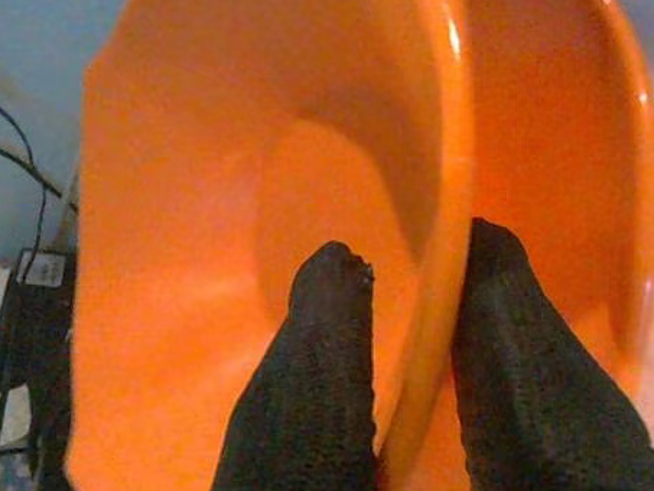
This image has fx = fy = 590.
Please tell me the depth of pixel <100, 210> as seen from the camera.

About 0.242 m

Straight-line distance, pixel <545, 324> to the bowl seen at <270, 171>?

About 0.156 m

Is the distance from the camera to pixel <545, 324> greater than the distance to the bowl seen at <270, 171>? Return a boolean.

False

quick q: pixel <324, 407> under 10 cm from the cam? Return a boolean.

True

